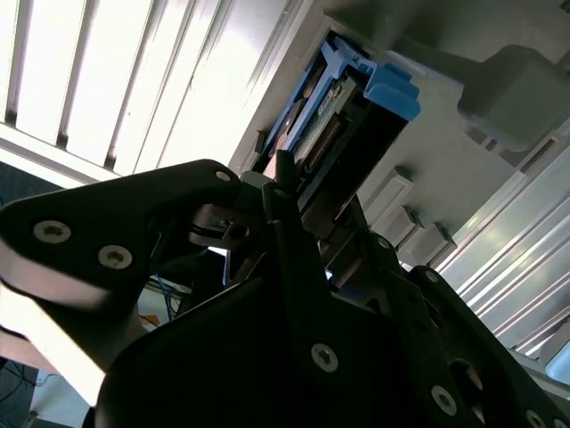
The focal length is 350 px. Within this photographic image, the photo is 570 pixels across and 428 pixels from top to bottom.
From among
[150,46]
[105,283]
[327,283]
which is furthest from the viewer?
[150,46]

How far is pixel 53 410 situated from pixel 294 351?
2232mm

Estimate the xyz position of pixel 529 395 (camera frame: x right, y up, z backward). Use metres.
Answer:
(0.061, -0.045, -0.086)

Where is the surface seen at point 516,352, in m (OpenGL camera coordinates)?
(0.272, -0.165, -0.409)

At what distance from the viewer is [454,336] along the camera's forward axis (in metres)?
0.104

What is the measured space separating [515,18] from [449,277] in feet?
0.753

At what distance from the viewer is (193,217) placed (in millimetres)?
104

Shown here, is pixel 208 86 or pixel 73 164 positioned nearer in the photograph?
pixel 208 86

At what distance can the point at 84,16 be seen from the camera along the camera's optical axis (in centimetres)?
23.8

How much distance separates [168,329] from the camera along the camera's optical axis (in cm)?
6.5

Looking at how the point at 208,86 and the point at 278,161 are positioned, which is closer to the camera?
the point at 278,161

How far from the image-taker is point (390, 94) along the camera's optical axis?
10.7cm

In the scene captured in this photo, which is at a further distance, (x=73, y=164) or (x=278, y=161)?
(x=73, y=164)

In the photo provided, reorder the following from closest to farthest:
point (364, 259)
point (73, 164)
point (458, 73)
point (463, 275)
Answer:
1. point (364, 259)
2. point (458, 73)
3. point (73, 164)
4. point (463, 275)

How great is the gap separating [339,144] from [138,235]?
7.3 centimetres

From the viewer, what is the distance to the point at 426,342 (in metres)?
0.082

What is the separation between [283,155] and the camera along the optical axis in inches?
5.90

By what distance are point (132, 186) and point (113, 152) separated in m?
0.230

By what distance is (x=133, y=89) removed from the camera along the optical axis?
0.263 metres

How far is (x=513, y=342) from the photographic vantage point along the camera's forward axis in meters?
0.402

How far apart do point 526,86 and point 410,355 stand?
101 millimetres

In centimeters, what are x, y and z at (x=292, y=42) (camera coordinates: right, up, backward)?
(0.6, 11.7, -24.1)
